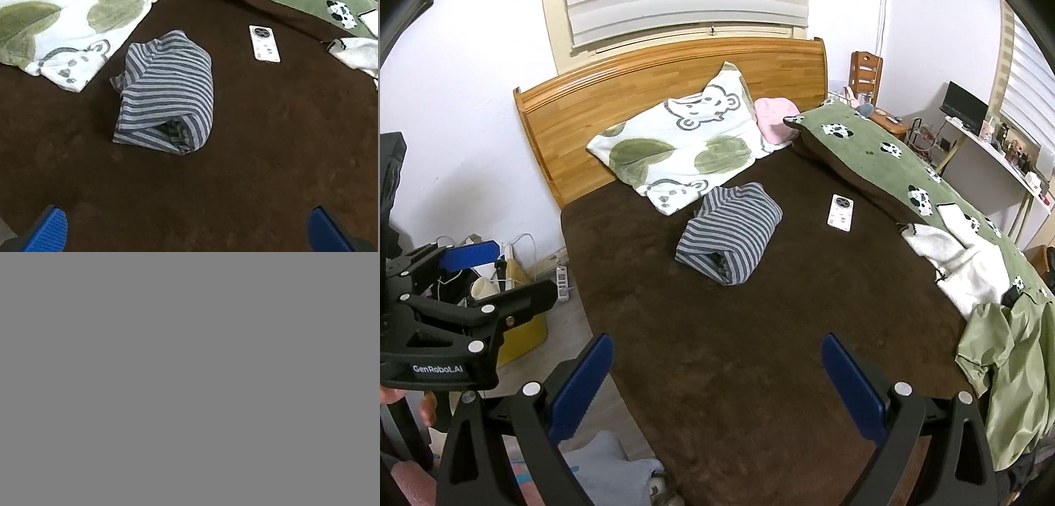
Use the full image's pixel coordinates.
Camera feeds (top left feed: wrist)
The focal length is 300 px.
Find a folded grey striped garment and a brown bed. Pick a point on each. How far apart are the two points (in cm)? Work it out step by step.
Folded grey striped garment: pixel (167, 94), depth ≈ 58.7 cm
Brown bed: pixel (205, 216), depth ≈ 54.4 cm
Difference across the image ≈ 24.5 cm
Depth difference = 58.7 - 54.4 = 4.3 cm
Distance = √(difference across the image² + depth difference²) = √(24.5² + 4.3²) = 24.9 cm
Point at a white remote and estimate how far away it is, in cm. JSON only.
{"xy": [264, 44], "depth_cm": 86.8}
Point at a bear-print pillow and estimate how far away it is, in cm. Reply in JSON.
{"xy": [64, 11], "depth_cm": 74.9}
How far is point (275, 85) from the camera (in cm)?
77.1
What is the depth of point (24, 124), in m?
0.626
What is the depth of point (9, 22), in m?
0.655
